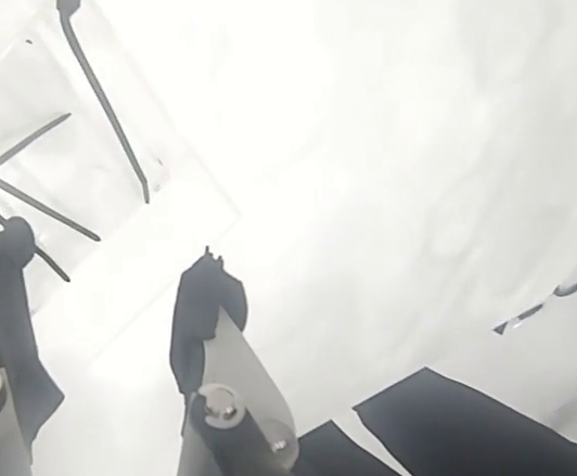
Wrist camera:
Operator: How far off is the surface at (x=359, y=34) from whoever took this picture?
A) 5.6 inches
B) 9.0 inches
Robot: B)
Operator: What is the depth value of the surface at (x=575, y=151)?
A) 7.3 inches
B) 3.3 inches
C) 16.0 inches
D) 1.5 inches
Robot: C)
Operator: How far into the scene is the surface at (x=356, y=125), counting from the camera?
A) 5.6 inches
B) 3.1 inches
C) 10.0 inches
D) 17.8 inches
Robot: C)
